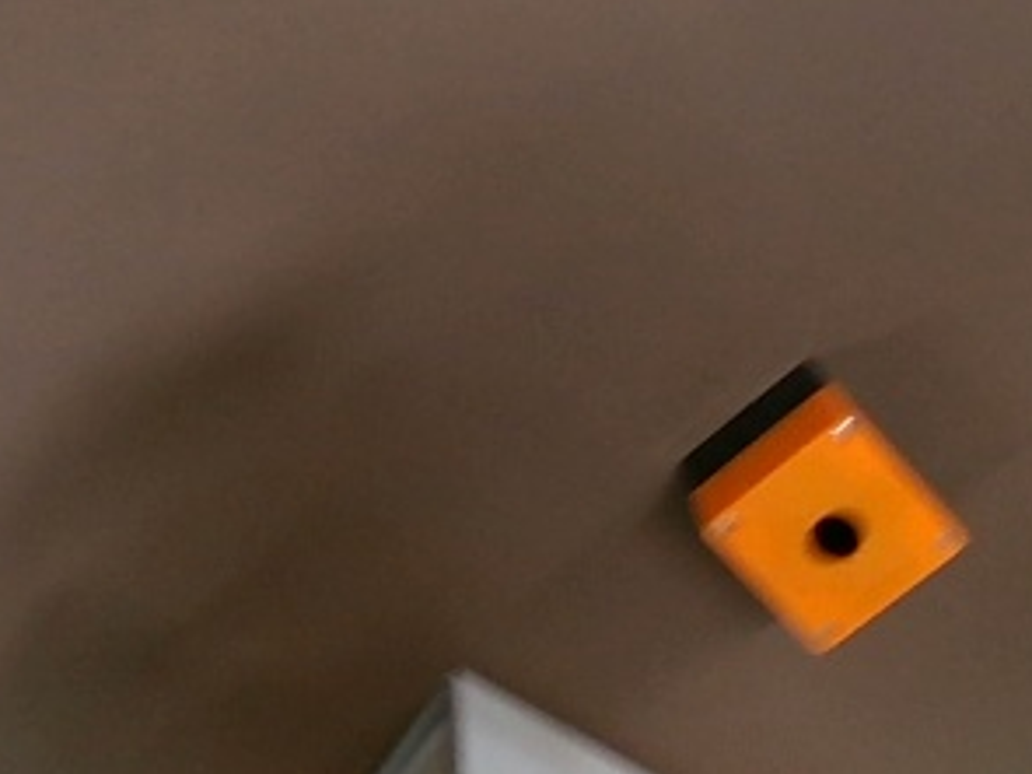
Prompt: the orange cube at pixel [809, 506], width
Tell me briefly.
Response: Measured across, the orange cube at pixel [809, 506] comes to 99 millimeters.

